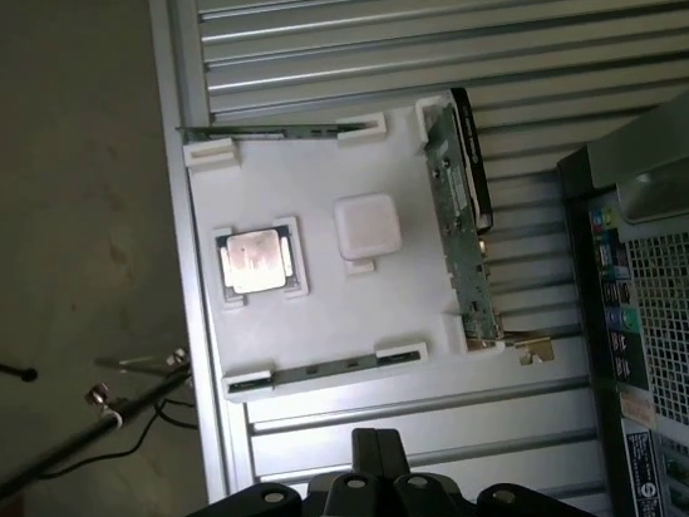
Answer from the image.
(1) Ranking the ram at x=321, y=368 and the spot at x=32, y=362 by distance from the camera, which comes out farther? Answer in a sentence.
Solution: Given the ram at x=321, y=368 and the spot at x=32, y=362, the farther one from the lens is the spot at x=32, y=362.
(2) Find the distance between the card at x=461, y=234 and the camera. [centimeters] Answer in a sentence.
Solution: The estimated depth of the card at x=461, y=234 from the camera is 31.8 cm.
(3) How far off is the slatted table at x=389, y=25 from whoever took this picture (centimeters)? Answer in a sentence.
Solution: In this image, the depth of the slatted table at x=389, y=25 is roughly 38.5 cm.
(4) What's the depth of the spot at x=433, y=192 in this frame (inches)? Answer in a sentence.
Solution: In this image, the depth of the spot at x=433, y=192 is roughly 14.3 in.
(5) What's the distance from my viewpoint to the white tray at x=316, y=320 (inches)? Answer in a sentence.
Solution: Along the camera's viewing axis, the white tray at x=316, y=320 is 14.3 in out.
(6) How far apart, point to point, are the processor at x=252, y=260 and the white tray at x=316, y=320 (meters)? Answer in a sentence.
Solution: The straight-line distance between the processor at x=252, y=260 and the white tray at x=316, y=320 is 0.064 m.
